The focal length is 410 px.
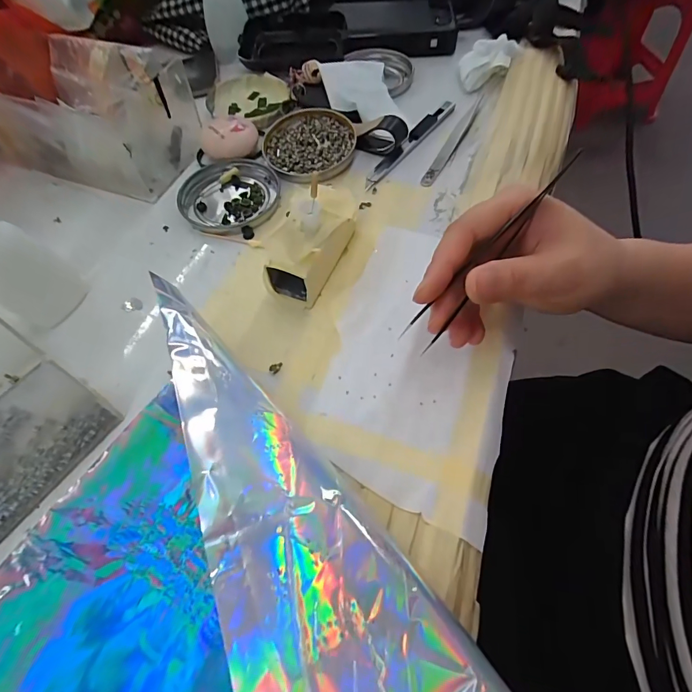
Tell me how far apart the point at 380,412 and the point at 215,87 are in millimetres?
372

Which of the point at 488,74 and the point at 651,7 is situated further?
the point at 651,7

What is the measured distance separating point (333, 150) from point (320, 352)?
0.20 metres

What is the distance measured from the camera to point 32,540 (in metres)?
0.21

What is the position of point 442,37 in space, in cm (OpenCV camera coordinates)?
(9.9, -31.6, 42.2)

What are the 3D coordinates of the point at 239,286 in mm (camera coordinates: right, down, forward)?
(-75, -42, 289)

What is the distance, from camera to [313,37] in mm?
426

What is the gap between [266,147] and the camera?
359 mm

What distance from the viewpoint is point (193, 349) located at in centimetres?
19.5

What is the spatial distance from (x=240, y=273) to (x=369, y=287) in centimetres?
9.3

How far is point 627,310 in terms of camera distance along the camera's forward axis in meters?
0.28

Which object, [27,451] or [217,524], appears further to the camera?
[27,451]

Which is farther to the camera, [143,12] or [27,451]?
[143,12]

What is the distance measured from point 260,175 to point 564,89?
29.6 cm

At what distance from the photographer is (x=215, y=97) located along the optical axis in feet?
1.33

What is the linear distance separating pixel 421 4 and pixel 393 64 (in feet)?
0.24

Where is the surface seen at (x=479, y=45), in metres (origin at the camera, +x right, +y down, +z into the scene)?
(0.131, -0.295, 0.404)

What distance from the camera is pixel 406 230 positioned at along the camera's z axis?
0.31 metres

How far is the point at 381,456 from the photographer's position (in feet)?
0.73

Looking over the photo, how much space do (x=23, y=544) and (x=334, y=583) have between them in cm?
17.1

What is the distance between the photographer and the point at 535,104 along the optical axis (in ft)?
1.22

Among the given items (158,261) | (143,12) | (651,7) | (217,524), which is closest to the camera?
(217,524)

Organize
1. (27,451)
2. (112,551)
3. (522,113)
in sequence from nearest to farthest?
(112,551), (27,451), (522,113)
